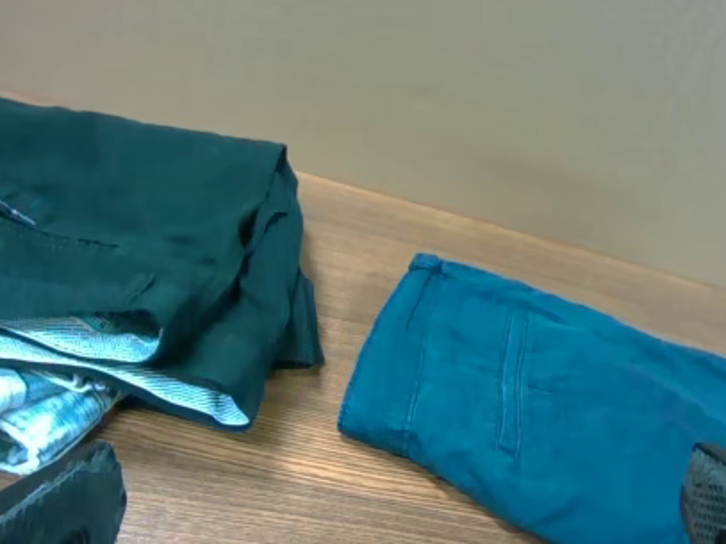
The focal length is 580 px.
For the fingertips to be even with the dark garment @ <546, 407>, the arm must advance 23 centimetres.
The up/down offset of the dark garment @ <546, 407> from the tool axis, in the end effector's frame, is 18 centimetres down.
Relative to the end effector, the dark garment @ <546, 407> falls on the right.
